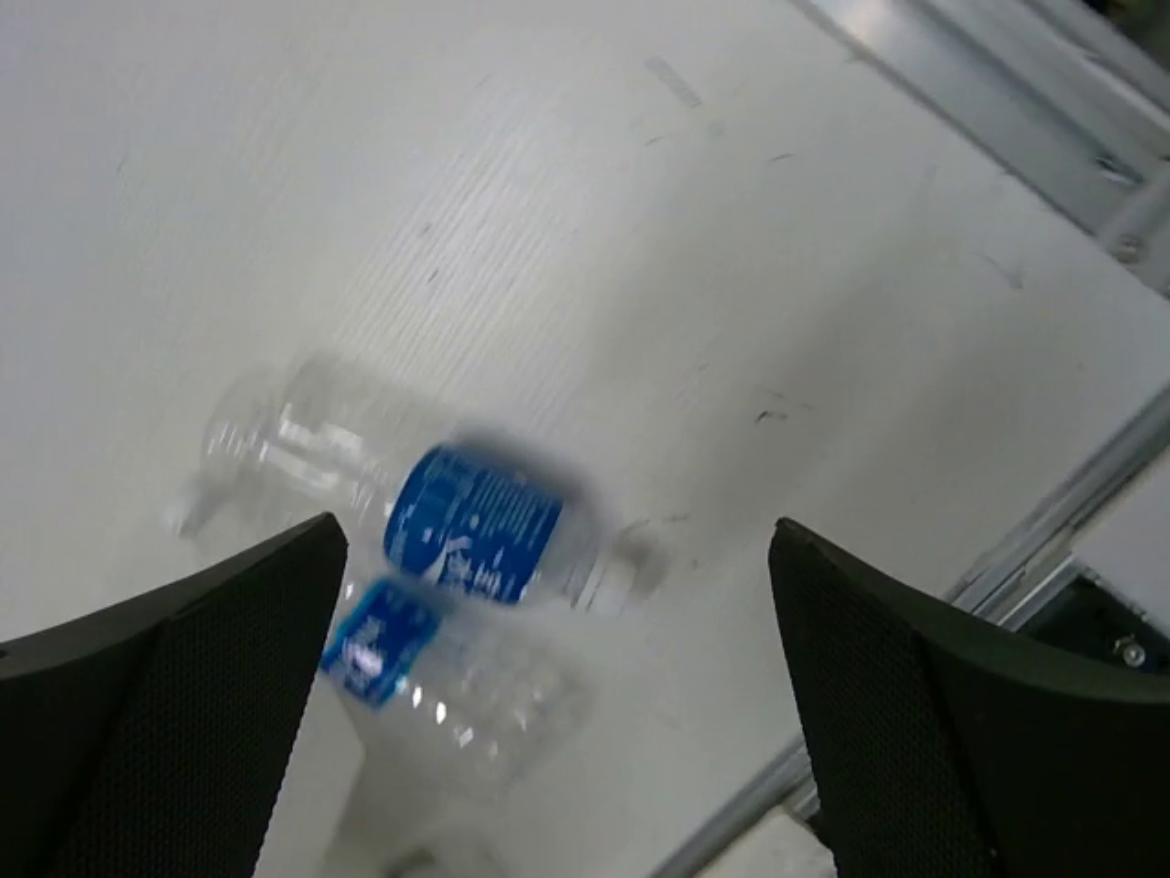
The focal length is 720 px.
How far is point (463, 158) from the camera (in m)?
0.33
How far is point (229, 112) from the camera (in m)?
0.34
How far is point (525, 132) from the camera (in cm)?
32.6
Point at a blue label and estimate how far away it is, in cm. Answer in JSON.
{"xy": [468, 529], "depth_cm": 31.6}
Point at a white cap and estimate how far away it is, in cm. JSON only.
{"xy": [607, 593], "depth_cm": 38.0}
